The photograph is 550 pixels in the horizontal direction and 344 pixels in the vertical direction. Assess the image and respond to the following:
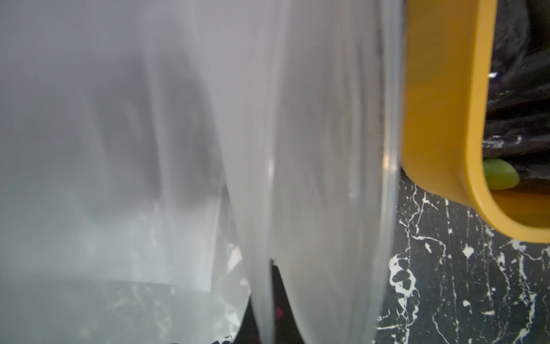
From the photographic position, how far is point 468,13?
0.093m

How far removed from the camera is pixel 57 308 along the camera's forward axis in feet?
0.487

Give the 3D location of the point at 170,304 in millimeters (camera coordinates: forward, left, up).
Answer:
(158, 81, -105)

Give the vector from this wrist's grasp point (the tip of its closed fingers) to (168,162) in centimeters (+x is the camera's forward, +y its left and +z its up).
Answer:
(5.0, 7.6, 5.4)

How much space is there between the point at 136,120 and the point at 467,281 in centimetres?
32.4

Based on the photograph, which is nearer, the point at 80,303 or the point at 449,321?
the point at 80,303

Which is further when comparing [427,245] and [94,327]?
[427,245]

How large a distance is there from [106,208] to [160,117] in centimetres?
7.6

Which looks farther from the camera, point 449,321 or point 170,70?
point 449,321

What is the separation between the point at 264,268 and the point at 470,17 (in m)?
0.190

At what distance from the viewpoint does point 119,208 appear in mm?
145

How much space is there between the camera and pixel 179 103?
141 millimetres

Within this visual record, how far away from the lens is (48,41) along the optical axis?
128mm

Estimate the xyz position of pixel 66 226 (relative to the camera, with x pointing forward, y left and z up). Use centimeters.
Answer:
(14.2, 15.0, -4.1)

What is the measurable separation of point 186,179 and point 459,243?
25.3 centimetres

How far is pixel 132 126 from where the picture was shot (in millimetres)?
140

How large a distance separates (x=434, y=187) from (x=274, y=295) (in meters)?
0.132

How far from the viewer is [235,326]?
16.7cm

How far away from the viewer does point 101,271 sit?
0.488ft

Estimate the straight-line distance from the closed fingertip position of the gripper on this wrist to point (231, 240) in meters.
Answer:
0.070

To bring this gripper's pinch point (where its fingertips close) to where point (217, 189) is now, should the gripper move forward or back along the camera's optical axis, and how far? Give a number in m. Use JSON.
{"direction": "forward", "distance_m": 0.056}

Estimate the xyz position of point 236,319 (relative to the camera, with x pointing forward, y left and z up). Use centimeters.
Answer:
(16.6, 2.8, -12.3)

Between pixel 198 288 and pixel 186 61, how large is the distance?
167 mm

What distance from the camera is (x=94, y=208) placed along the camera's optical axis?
143 millimetres

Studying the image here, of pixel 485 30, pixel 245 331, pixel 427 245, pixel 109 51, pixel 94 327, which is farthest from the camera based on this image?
pixel 427 245

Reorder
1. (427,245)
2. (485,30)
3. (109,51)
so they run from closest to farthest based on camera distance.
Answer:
(485,30), (109,51), (427,245)

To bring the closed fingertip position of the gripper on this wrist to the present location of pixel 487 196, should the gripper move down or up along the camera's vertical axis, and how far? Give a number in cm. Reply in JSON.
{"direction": "up", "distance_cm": 3.6}
